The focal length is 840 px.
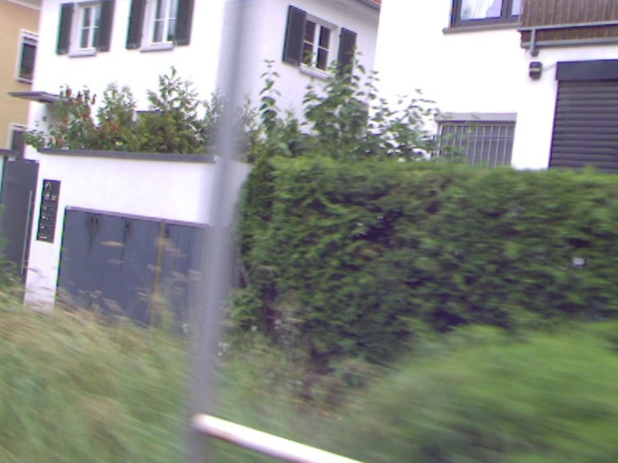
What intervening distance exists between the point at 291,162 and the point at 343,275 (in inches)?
45.9

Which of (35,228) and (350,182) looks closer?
(350,182)

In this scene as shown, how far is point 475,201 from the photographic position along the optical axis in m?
6.03

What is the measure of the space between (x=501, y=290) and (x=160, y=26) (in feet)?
55.6

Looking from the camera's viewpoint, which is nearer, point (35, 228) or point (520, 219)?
point (520, 219)

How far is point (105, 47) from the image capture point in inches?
854

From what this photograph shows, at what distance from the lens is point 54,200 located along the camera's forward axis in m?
10.3

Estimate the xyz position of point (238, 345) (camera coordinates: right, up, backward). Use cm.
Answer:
(-65, -104, -804)

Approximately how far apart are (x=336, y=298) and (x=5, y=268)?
2.71 meters

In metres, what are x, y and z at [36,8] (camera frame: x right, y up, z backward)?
(-9.14, 7.25, -29.20)

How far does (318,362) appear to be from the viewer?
729cm

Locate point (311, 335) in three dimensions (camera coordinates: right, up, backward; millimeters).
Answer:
(35, -864, -7279)

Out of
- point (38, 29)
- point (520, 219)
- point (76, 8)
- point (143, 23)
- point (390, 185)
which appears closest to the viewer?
point (520, 219)

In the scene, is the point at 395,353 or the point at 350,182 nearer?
the point at 395,353

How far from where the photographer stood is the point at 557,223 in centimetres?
554

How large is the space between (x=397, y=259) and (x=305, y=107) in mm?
2319

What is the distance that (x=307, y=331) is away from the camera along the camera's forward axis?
7.33m

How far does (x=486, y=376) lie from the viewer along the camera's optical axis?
5.99m

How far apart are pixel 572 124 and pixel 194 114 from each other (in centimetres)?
1067

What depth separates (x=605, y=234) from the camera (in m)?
5.35

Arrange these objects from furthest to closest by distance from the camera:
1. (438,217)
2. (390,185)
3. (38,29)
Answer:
(38,29) > (390,185) > (438,217)

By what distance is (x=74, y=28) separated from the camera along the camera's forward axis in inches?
903

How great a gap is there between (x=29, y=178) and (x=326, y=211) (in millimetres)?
5334
